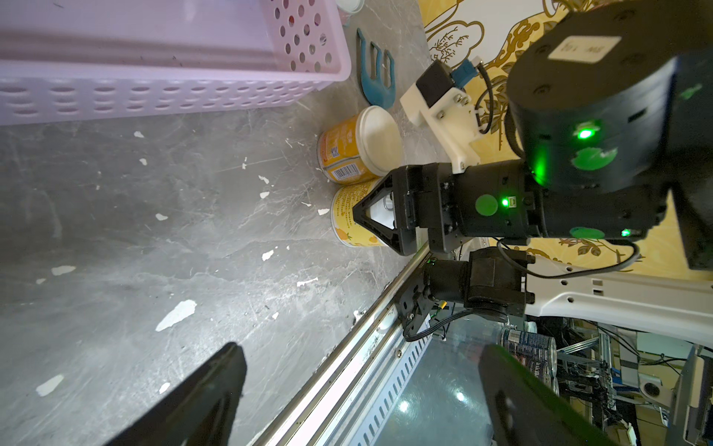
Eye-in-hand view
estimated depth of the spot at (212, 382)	8.2 cm
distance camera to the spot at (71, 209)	15.1 cm
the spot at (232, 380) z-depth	8.8 cm
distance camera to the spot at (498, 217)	17.6 cm
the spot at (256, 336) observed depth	22.3 cm
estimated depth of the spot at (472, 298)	34.3 cm
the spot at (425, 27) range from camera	57.0 cm
